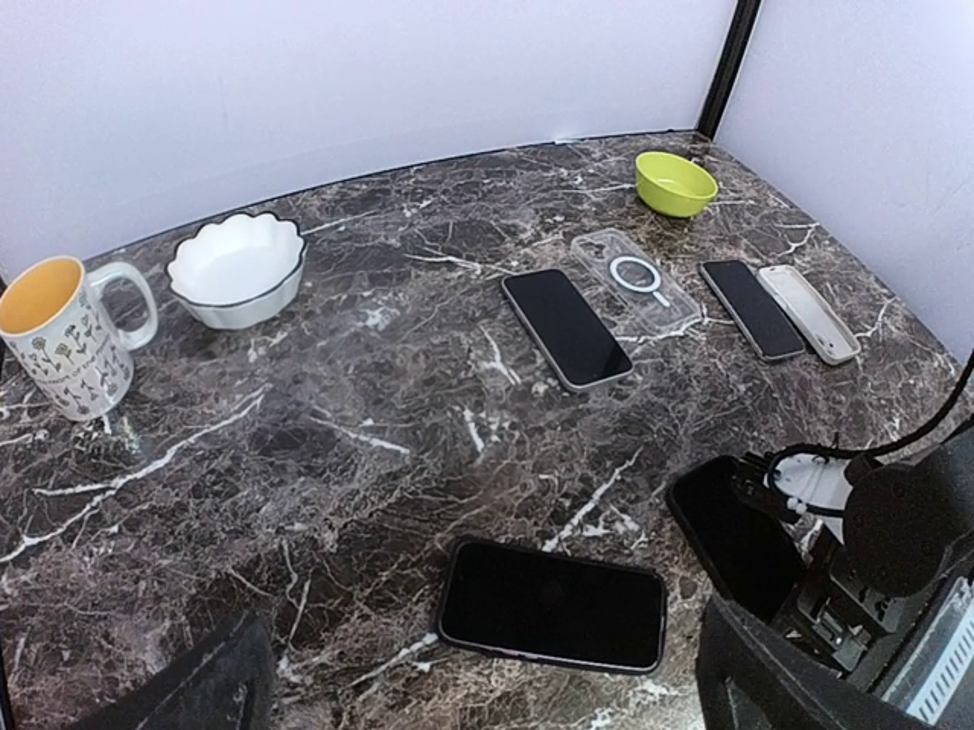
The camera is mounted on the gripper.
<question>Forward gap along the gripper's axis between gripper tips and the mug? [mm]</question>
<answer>217</answer>
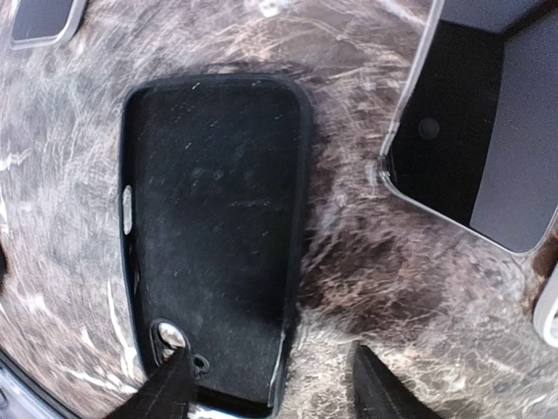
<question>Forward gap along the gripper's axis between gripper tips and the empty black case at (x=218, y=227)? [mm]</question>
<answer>34</answer>
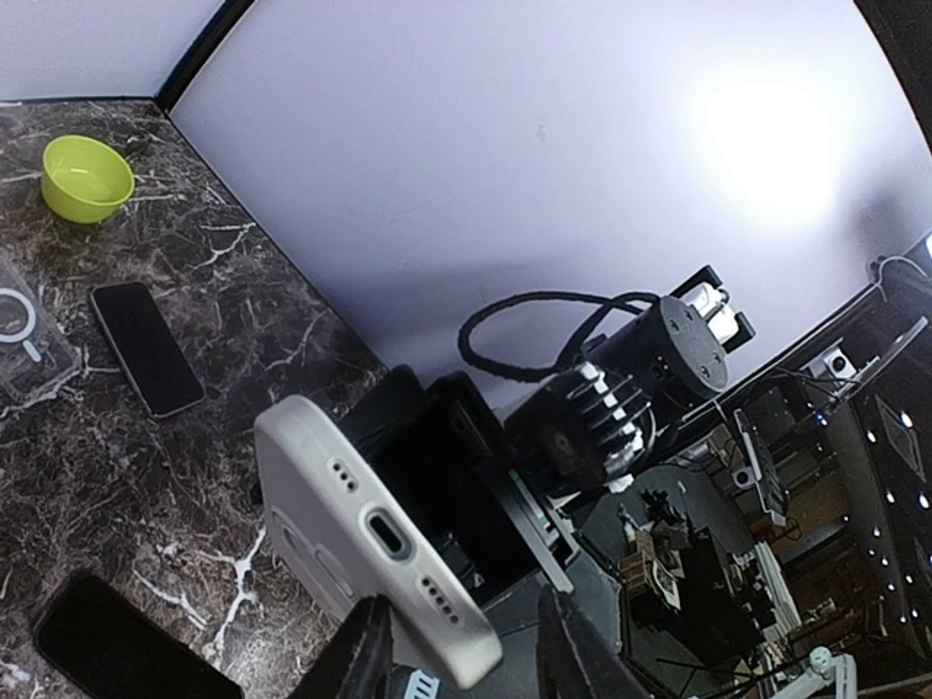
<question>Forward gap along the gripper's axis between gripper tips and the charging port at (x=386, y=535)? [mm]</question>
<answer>7</answer>
